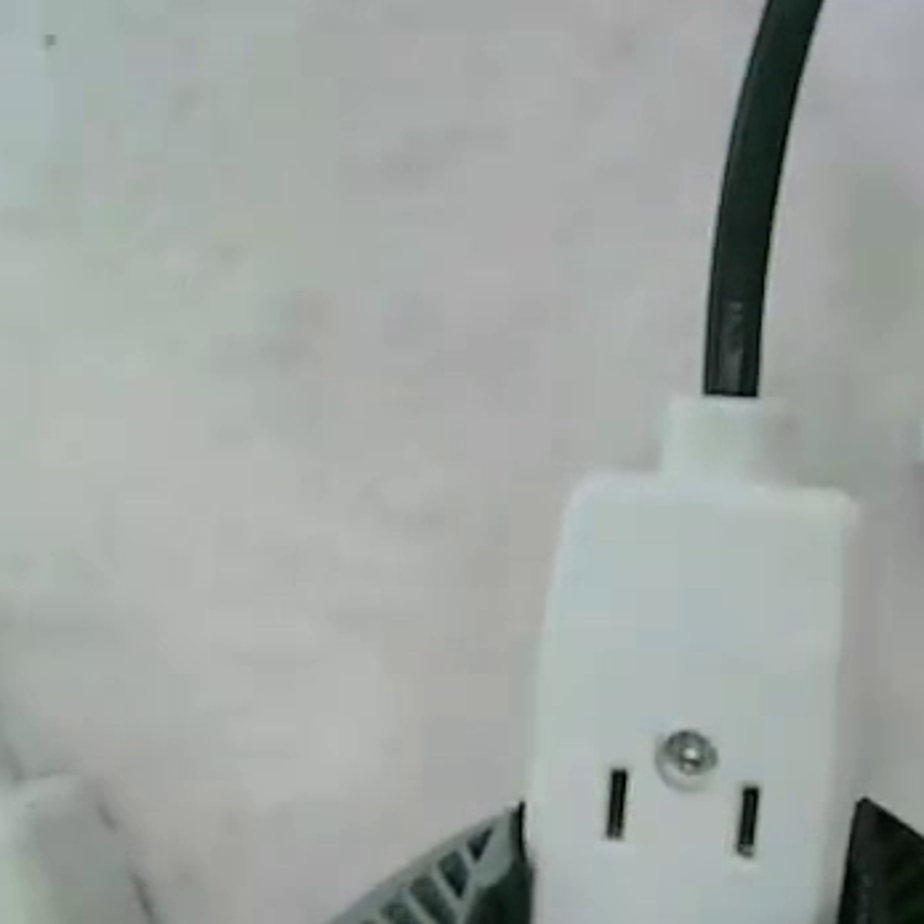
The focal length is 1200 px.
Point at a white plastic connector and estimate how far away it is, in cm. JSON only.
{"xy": [698, 696], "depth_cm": 11.1}
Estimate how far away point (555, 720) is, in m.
0.11
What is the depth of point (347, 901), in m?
0.18
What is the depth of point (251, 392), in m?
0.16
